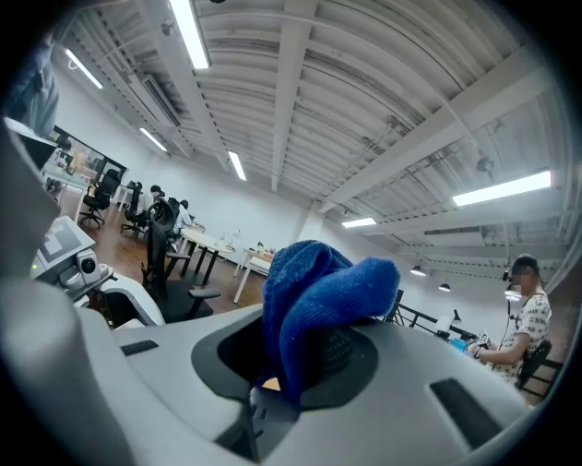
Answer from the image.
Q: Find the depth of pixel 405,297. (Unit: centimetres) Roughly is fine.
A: Approximately 366cm.
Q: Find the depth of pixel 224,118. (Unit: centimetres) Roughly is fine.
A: Approximately 213cm.
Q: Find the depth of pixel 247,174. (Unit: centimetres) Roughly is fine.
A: Approximately 394cm.
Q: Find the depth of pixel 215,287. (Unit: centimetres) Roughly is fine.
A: Approximately 217cm.
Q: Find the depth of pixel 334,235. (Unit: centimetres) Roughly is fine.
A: Approximately 415cm.
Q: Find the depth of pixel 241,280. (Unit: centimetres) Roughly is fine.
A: Approximately 309cm.
